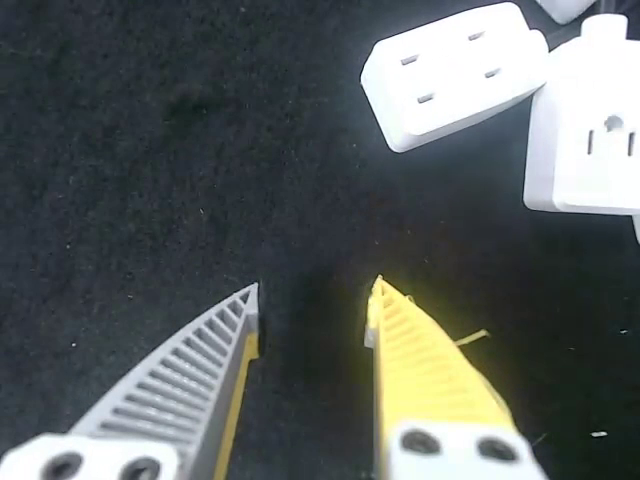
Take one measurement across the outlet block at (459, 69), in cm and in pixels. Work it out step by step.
Actual span: about 5.2 cm
Opposite edges: (370, 105), (542, 36)
Apparent span = sqrt((542 - 370)^2 + (105 - 36)^2) = 185 px
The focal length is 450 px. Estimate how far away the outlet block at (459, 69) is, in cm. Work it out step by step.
Distance from the camera = focal length * actual span / apparent span = 450 * 5.2 / 185 = 12.6 cm
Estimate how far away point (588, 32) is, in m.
0.13
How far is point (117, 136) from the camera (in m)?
0.15
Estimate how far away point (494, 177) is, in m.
0.15
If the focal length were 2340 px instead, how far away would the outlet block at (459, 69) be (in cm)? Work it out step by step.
Distance from the camera = focal length * actual span / apparent span = 2340 * 5.2 / 185 = 65.8 cm
